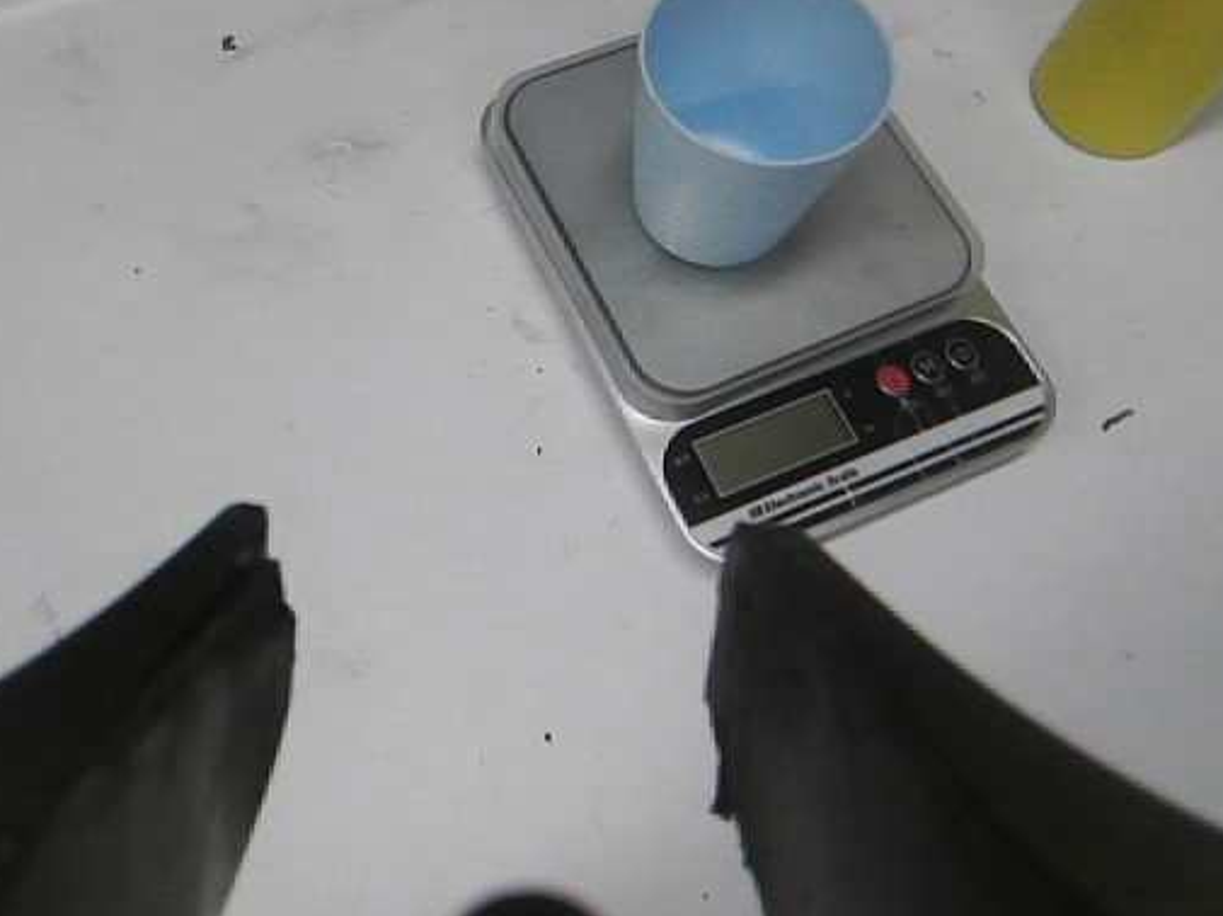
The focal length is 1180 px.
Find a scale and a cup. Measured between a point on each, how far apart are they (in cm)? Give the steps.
Scale: pixel (819, 384), depth ~ 41.4 cm
Cup: pixel (764, 64), depth ~ 38.8 cm
Difference across the image ~ 10.8 cm
Depth difference = 41.4 - 38.8 = 2.6 cm
Total distance = sqrt(difference across the image**2 + depth difference**2) = sqrt(10.8**2 + 2.6**2) = 11.1 cm
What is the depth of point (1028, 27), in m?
0.525
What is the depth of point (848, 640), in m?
0.092
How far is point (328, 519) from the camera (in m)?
0.405
